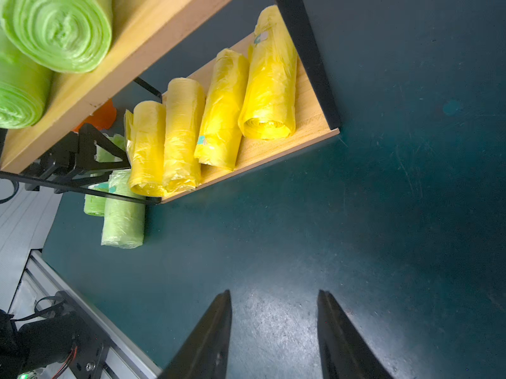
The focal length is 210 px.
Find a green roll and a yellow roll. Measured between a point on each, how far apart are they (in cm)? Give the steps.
Green roll: pixel (59, 30), depth ≈ 11.7 cm
Yellow roll: pixel (266, 121), depth ≈ 23.6 cm
Gap in the image plane ≈ 11.5 cm
Depth gap = 23.6 − 11.7 = 11.9 cm
Distance = √(gap in the image plane² + depth gap²) = √(11.5² + 11.9²) = 16.5 cm
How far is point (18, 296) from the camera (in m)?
0.500
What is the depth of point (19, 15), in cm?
10.8
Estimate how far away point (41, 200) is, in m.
0.528
